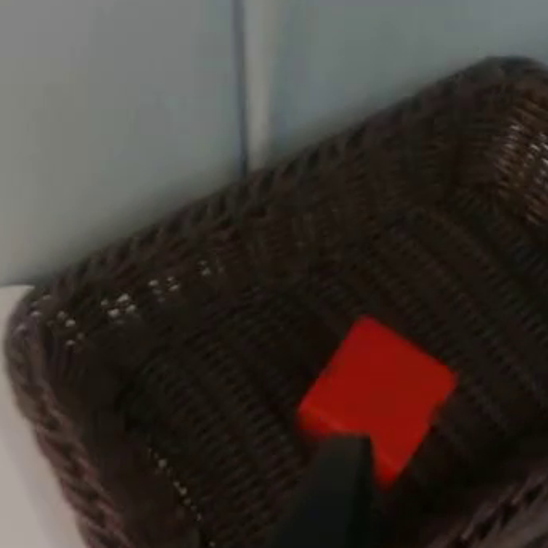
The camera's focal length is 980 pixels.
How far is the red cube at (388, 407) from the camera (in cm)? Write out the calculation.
True size ≈ 5.0 cm
Endpoints: (326, 365), (427, 433)
Size in the image = √((427 - 326)² + (433 - 365)²) = 122 px
Distance = focal length × true size / size in the image = 980 × 5.0 / 122 = 40.2 cm
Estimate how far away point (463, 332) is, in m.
0.475
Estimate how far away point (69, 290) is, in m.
0.408
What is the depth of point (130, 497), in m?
0.384
